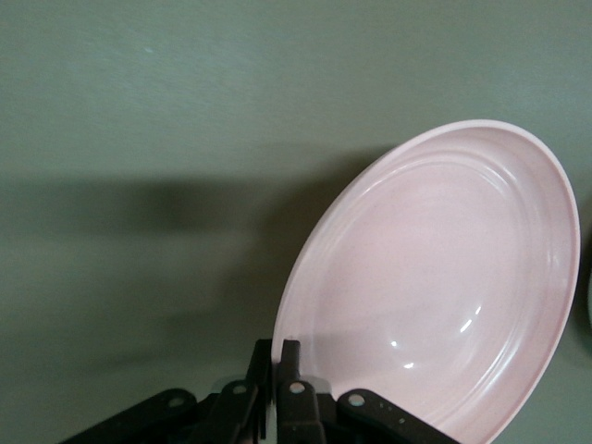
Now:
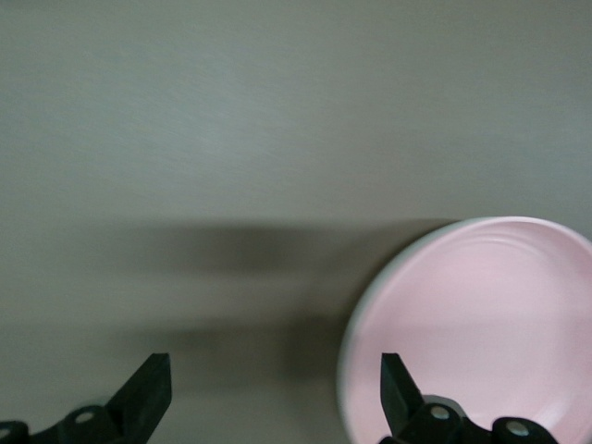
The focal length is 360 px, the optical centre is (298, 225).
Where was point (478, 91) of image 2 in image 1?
out of view
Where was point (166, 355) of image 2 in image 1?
on the gripper
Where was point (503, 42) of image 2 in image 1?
out of view
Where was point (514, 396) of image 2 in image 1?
out of view
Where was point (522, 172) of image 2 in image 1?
out of view
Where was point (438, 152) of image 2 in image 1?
out of view
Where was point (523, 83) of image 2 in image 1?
out of view
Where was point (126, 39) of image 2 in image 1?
out of view
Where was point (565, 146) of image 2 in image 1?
out of view
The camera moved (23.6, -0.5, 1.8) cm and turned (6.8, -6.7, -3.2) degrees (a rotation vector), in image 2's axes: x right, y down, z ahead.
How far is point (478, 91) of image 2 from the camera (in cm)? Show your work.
Match in image 1: out of view, so can't triangulate
Estimated depth ~ 23.2 cm
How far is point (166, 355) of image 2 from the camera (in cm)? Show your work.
Match in image 1: it moves with the camera, so can't triangulate
Estimated depth ~ 14.8 cm
